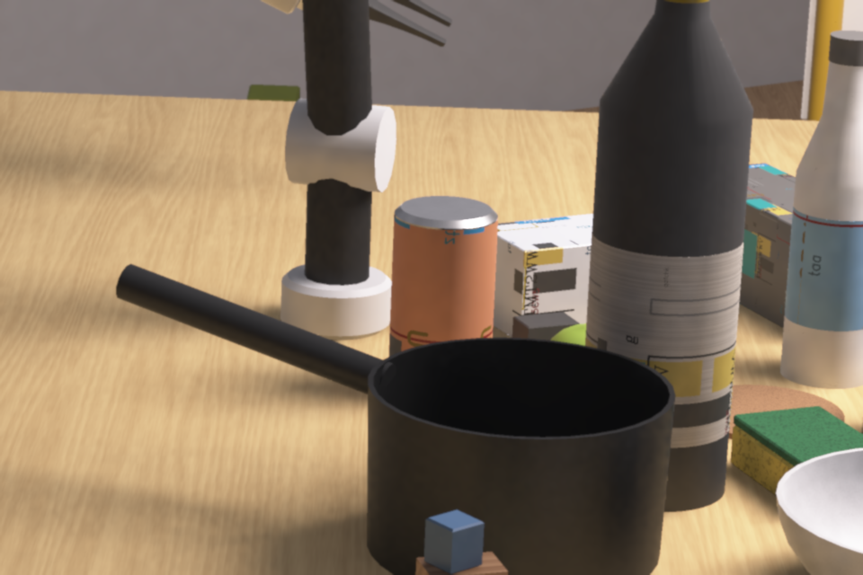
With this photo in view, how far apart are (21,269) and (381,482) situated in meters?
0.593

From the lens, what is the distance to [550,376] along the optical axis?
169.8cm

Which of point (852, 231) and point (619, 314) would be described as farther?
point (852, 231)

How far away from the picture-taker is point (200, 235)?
2.207 metres

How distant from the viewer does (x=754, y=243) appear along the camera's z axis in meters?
2.070

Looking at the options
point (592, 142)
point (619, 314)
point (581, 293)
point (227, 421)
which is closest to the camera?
point (619, 314)

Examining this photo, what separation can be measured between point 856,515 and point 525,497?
214 millimetres

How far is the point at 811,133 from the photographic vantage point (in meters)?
2.591

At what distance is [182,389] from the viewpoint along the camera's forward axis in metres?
1.873

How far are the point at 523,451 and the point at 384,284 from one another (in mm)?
472

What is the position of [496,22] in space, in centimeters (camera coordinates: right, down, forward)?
(12.5, -50.6, 559.7)

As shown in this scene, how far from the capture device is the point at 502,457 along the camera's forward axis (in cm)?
153.9

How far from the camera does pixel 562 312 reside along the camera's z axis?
1931 mm

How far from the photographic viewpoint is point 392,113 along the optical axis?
197.8cm

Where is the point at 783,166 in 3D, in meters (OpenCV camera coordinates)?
(0.298, -0.102, 2.476)

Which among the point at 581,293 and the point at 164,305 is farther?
the point at 581,293

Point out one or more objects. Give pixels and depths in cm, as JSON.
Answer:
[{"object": "pot", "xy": [476, 474], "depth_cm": 154.6}]

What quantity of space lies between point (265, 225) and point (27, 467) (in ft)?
1.795
